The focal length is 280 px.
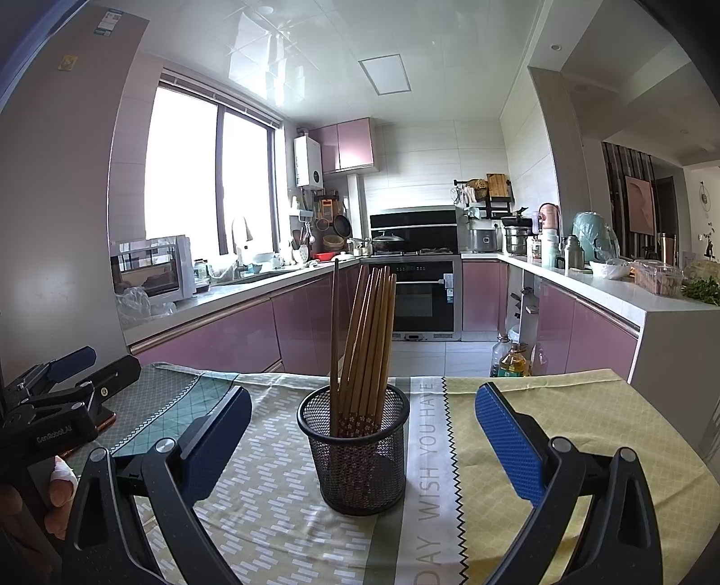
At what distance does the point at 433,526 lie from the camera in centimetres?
17.2

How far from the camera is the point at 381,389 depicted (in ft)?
0.766

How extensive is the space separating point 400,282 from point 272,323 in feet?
4.761

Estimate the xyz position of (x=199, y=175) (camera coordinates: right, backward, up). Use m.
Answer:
(-1.080, -1.452, 0.911)

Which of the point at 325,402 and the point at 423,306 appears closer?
the point at 325,402

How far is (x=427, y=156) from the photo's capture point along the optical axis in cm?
254.4

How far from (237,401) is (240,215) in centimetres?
164.5

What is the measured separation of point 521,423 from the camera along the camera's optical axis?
0.251 ft

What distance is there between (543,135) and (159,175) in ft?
7.951

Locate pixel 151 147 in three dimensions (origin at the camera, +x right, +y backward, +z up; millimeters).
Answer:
(-1187, -1015, 929)

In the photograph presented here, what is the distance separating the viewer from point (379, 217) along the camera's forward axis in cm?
274.7

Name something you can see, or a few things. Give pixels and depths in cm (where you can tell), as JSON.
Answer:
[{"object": "mesh holder", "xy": [357, 450]}, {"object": "chopsticks", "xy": [364, 341], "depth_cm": 25.2}]

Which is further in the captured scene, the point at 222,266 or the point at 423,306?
the point at 423,306

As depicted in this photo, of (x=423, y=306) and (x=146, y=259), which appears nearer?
(x=146, y=259)

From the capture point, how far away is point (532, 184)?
1749mm

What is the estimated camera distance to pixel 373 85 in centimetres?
171.5

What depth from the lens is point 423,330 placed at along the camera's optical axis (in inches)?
98.04

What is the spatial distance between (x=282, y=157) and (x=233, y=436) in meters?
2.683
